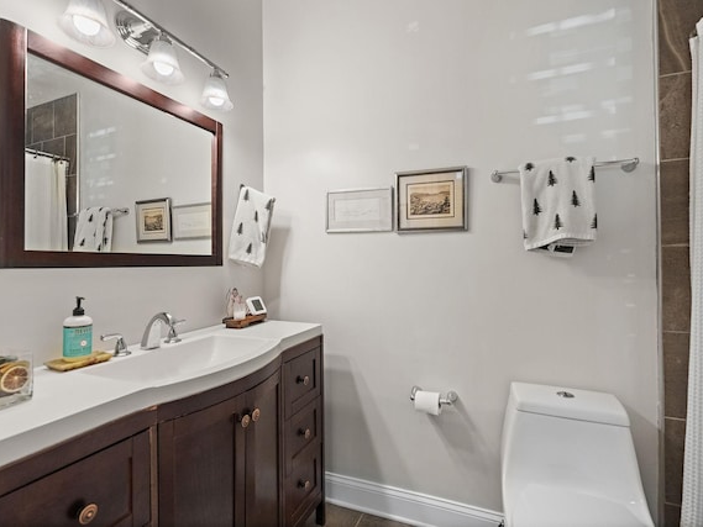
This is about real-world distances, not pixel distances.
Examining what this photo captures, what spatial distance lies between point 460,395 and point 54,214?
1736mm

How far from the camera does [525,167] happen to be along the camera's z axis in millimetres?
1478

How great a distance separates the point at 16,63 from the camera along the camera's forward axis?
1016mm

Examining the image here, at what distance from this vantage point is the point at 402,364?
1789 mm

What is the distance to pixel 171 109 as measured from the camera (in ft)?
4.96

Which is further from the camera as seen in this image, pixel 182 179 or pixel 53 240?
pixel 182 179

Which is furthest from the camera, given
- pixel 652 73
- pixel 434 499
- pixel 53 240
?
pixel 434 499

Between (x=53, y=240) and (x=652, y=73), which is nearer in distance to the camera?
(x=53, y=240)

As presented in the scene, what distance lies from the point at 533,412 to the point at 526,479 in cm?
25

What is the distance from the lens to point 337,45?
1921mm

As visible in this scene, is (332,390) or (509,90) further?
(332,390)

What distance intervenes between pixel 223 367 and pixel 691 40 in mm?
1929

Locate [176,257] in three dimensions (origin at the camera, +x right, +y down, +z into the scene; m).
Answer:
(-0.76, -0.03, 1.52)

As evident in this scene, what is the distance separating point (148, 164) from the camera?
144 centimetres

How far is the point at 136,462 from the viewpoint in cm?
84

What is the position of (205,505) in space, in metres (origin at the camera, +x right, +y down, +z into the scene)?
(-0.42, 0.70, 1.02)

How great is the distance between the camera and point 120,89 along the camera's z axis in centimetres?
131

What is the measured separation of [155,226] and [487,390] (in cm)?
162

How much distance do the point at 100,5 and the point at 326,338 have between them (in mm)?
1635

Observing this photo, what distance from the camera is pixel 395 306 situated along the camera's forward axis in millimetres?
1801

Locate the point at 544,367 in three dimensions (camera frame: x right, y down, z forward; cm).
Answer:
(83, 45, 154)

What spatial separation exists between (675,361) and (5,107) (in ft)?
7.73

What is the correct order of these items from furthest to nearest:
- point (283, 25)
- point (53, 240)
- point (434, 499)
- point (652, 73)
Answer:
point (283, 25)
point (434, 499)
point (652, 73)
point (53, 240)
